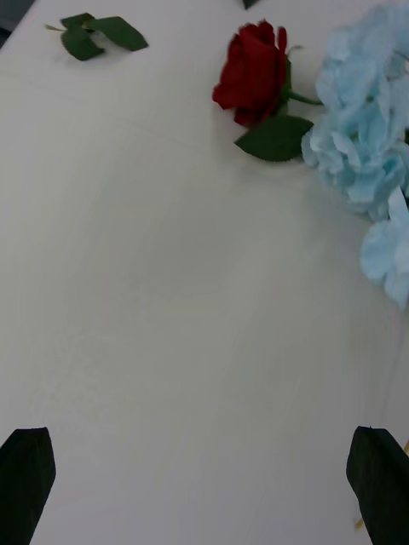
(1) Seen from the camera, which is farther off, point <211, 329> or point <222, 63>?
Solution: point <222, 63>
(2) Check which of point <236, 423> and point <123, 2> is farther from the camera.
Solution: point <123, 2>
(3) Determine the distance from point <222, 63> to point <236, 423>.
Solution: 37.9cm
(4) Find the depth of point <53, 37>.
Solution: 41.3cm
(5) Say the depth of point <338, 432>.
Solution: 27.7cm
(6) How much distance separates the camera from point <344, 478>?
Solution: 26.8cm
